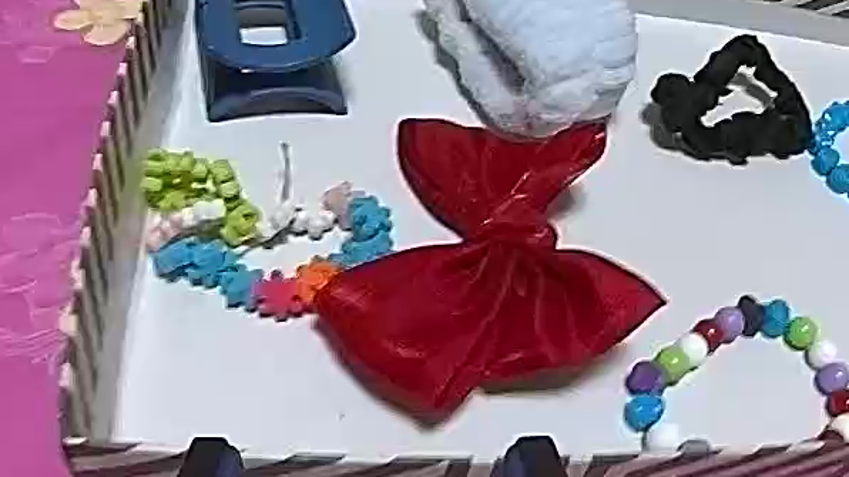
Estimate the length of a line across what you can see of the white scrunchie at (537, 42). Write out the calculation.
Actual size ~ 6.4 cm
Edges: (447, 59), (625, 3)
Apparent size = sqrt((625 - 447)**2 + (59 - 3)**2) = 187 px
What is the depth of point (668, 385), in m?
0.229
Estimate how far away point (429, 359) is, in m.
0.204
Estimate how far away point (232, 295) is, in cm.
22.8
